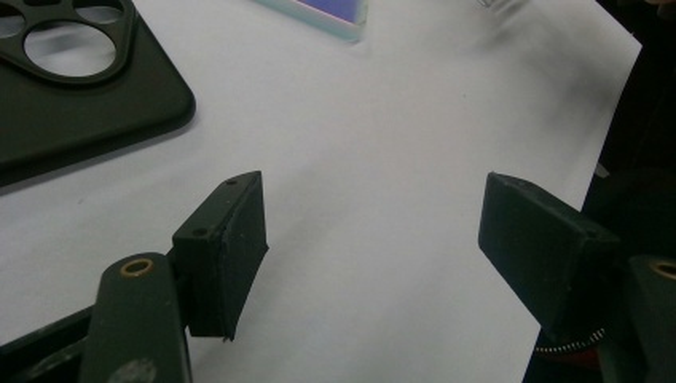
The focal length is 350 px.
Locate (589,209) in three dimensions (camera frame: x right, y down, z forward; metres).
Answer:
(0.198, 0.014, 0.271)

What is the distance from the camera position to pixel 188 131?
15.3cm

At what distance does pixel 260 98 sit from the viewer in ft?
0.580

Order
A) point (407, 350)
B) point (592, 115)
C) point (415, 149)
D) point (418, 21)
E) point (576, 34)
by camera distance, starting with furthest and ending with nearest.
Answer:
point (576, 34) → point (592, 115) → point (418, 21) → point (415, 149) → point (407, 350)

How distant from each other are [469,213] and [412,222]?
0.139 ft

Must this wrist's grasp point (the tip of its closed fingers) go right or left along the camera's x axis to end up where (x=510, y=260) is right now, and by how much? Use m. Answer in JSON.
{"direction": "right", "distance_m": 0.037}

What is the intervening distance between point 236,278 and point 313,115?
12.4 cm

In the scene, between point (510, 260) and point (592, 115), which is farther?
point (592, 115)

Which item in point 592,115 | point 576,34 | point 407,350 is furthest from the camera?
point 576,34

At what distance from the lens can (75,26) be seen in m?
0.153

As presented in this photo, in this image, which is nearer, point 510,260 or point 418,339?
point 510,260

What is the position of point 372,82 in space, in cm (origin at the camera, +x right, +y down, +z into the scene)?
(2.1, -6.8, 21.5)

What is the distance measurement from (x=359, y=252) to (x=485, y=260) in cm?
7.6

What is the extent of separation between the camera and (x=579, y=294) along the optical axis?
0.241 ft

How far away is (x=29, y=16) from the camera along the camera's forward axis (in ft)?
0.443

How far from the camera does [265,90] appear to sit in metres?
0.180

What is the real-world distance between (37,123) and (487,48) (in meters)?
0.301

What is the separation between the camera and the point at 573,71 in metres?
0.336

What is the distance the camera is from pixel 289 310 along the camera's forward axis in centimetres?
13.8

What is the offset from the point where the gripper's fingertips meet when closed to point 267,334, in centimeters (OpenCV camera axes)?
(-3.7, 5.2, 2.0)

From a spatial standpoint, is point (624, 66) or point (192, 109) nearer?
point (192, 109)

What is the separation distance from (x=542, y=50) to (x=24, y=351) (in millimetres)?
402

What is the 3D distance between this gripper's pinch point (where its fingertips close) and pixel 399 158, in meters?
0.091

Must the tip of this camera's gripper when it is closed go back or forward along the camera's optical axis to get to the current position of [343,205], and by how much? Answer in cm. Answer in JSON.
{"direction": "forward", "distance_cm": 5.7}

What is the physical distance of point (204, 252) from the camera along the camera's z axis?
6.6 cm

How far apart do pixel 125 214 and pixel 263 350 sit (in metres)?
0.073

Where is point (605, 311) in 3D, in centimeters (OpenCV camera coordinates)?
(5.7, 2.6, 7.3)
